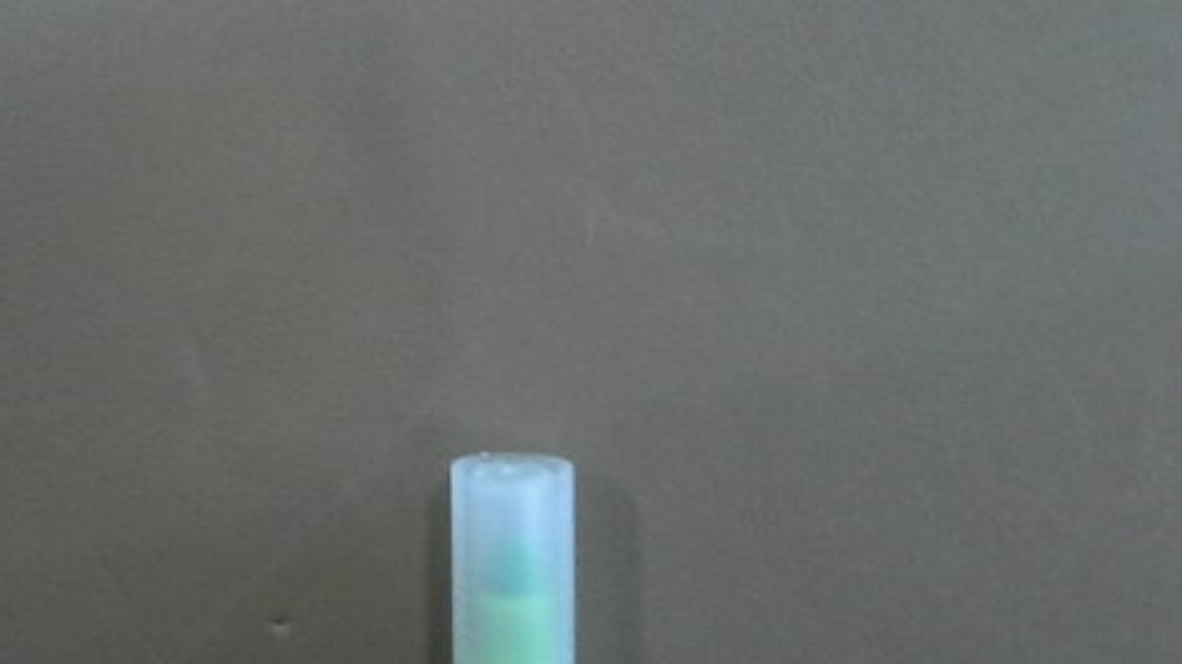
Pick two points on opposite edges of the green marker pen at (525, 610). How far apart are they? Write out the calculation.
Physical span: about 1.5 cm
Edge pixels: (453, 610), (572, 610)
Span in the image = 572 - 453 = 119 px
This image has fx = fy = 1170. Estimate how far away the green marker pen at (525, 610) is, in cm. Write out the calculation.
Distance from the camera = focal length * physical span / span in the image = 1170 * 1.5 / 119 = 14.7 cm
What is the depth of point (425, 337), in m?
0.16
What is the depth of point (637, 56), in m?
0.16
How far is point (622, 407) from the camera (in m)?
0.16
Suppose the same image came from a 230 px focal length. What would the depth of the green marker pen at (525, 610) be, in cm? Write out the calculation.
Distance from the camera = focal length * physical span / span in the image = 230 * 1.5 / 119 = 2.9 cm
